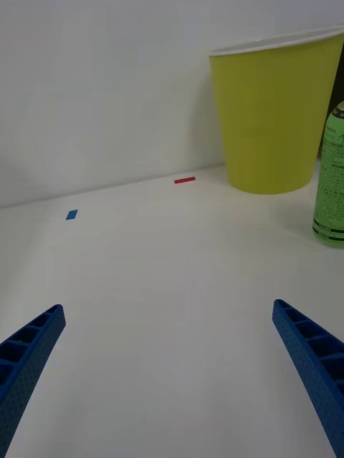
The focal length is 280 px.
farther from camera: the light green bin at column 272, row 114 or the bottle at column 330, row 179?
light green bin
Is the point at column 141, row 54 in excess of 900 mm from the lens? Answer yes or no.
No
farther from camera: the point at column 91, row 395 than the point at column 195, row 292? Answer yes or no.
No
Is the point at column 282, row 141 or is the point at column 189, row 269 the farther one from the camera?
point at column 282, row 141
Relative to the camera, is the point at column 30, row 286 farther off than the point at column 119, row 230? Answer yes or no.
No
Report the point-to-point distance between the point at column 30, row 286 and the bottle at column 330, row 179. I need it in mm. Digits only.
414
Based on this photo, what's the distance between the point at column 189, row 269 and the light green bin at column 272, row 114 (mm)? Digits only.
259
